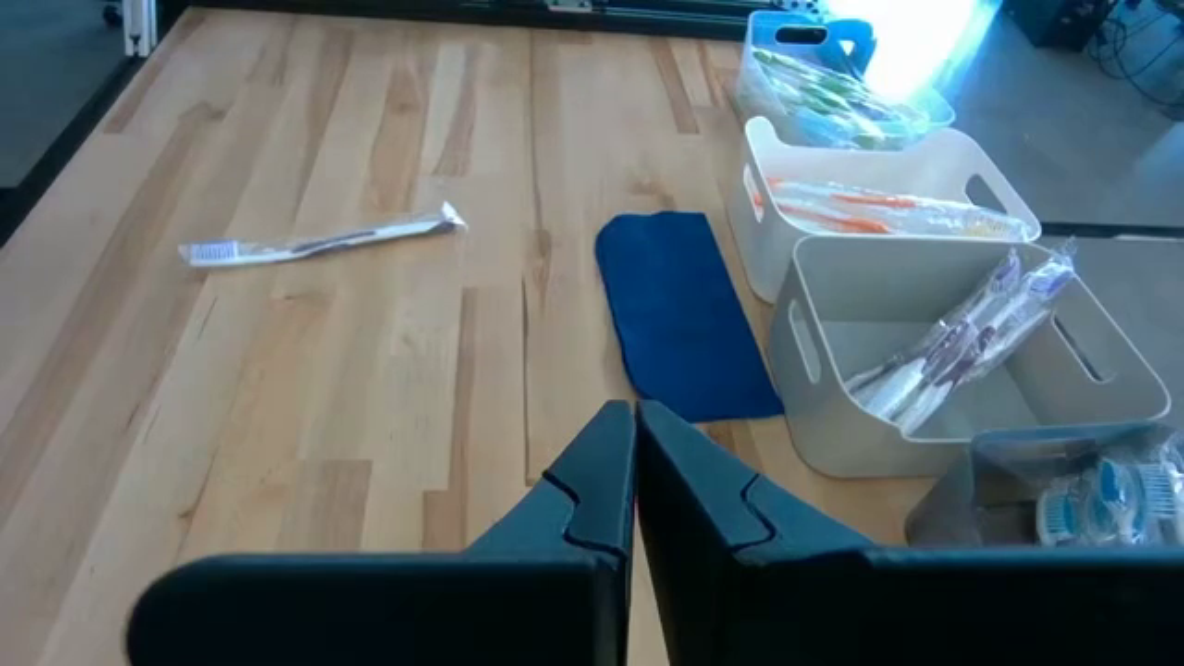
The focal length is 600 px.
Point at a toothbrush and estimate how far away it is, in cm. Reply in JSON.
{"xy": [219, 252], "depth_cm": 42.6}
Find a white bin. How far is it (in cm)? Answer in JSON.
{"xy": [874, 285], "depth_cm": 42.2}
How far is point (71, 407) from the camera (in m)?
0.345
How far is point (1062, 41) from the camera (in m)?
2.813
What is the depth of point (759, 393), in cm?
39.8
